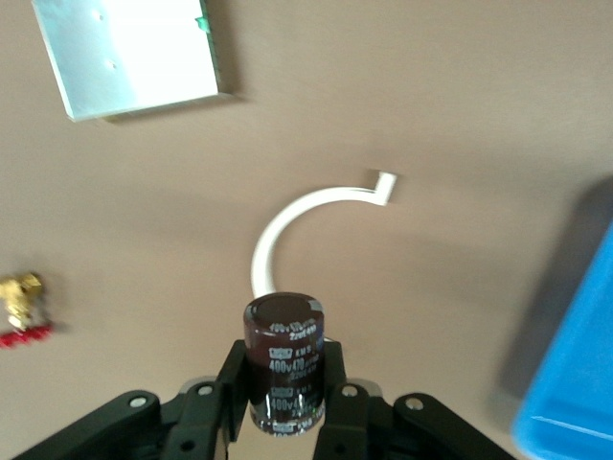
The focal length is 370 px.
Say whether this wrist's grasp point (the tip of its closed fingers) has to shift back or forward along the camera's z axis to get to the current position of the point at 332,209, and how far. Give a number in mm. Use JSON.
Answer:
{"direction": "forward", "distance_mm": 160}

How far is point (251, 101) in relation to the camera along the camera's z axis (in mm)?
308

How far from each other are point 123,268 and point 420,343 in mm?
307

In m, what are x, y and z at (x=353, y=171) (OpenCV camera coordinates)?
(0.037, -0.053, 0.312)

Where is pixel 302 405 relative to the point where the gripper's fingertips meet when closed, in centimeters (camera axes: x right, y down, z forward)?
(0.8, -0.1, -3.2)

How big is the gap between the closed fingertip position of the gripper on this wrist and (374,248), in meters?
0.185

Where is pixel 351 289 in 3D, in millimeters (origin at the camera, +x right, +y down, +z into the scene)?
(39, 52, 345)

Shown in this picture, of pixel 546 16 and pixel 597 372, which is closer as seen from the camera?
pixel 546 16

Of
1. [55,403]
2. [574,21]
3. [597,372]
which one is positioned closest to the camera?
[574,21]

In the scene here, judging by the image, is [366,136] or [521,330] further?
[521,330]

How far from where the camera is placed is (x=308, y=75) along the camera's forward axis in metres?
0.295

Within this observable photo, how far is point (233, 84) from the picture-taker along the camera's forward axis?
1.006ft

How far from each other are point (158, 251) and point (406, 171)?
248mm

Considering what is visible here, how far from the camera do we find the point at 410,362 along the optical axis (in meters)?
0.359

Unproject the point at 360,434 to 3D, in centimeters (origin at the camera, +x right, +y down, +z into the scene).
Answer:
(1.2, 4.9, 9.0)

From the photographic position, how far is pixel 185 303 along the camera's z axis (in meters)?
0.382

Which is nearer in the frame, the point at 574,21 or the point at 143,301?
the point at 574,21

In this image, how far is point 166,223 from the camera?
357mm

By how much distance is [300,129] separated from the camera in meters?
0.309

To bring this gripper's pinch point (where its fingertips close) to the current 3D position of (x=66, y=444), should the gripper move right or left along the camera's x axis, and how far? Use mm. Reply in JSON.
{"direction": "left", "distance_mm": 50}

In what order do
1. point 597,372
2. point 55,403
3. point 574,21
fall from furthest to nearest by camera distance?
point 55,403
point 597,372
point 574,21

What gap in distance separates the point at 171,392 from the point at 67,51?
35.2 centimetres

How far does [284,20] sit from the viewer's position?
0.285 meters

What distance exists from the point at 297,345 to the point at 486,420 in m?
0.335

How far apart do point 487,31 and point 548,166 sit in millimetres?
112

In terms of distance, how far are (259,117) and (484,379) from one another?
0.319m

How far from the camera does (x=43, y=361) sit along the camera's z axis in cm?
44.1
